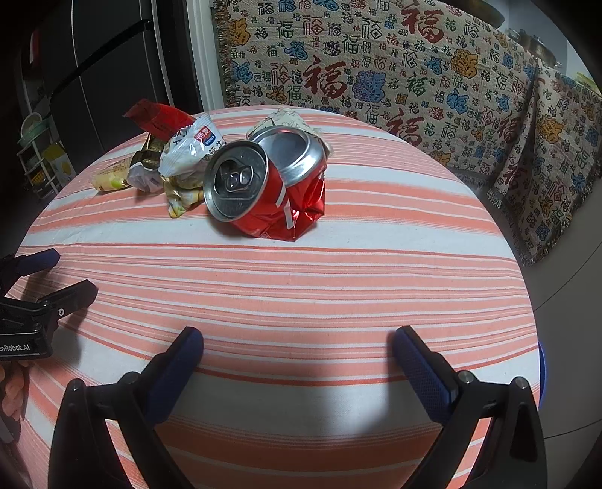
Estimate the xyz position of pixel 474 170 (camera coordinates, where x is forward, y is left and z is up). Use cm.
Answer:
(55.7, -58.4, 29.4)

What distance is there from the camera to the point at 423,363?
0.241 ft

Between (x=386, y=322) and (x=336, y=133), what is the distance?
0.227 meters

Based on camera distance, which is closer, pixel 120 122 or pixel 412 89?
pixel 412 89

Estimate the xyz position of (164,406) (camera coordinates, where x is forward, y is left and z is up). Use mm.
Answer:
(61, 48, -53)

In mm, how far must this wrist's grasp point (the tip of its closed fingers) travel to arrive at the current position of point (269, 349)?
30

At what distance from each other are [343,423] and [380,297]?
6.8cm

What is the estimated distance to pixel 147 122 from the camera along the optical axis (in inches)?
5.11

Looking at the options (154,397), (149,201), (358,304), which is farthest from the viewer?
(149,201)

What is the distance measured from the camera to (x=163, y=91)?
46.5cm

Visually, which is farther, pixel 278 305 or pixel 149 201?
pixel 149 201

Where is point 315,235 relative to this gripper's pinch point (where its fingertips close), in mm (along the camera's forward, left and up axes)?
(17, -10, 52)

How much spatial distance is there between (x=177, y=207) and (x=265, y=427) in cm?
15.7

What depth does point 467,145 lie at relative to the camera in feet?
1.631

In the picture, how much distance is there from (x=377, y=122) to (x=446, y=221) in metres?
0.525

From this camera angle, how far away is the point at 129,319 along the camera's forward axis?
0.109 meters

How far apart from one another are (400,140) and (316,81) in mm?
389

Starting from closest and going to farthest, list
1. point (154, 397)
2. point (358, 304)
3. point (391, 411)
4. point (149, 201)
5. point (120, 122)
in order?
point (154, 397)
point (391, 411)
point (358, 304)
point (149, 201)
point (120, 122)

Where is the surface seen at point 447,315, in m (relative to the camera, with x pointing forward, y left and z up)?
(0.110, -0.086, -0.032)

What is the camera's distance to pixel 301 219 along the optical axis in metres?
0.141

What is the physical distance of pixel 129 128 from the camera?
1.863ft

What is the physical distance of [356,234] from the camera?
0.147 meters

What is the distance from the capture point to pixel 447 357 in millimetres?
96

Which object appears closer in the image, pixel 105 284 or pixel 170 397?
pixel 170 397

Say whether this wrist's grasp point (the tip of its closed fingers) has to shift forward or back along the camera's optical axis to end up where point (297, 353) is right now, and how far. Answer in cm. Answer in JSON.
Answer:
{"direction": "back", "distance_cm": 2.7}

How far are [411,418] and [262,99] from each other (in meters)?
0.706

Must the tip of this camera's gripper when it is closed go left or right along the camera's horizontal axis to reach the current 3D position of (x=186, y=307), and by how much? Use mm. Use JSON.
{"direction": "left", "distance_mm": 63}
